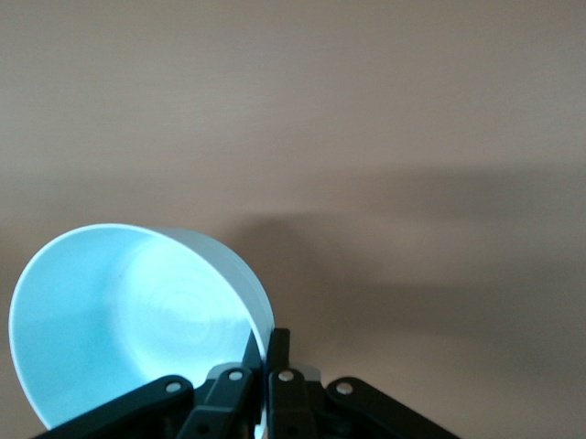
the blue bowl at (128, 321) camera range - 7.3 inches.
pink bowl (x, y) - Pink bowl not found.
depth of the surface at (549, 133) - 7.8 inches.
